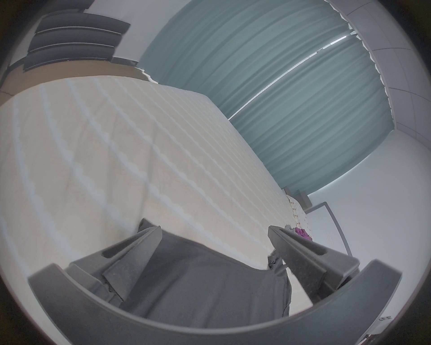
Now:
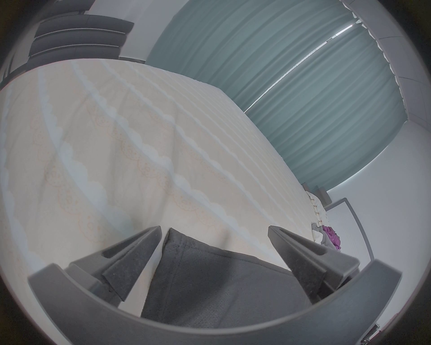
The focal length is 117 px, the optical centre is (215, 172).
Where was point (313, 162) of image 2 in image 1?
[295, 167]
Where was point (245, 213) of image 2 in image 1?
[202, 212]
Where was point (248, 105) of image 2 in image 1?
[234, 111]
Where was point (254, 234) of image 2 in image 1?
[208, 228]
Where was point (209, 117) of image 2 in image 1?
[186, 131]
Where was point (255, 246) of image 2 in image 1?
[207, 238]
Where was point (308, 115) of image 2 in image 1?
[291, 123]
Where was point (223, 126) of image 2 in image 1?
[198, 139]
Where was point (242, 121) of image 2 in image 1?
[222, 129]
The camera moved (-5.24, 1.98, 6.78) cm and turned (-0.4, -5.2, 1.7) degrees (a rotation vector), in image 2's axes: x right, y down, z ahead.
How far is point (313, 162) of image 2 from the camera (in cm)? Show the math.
In image 1: (295, 167)
Lens distortion: too large to triangulate
Estimated depth ~ 122.7 cm
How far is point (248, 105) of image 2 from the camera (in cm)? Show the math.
In image 1: (234, 111)
Lens distortion: too large to triangulate
Estimated depth ~ 116.8 cm
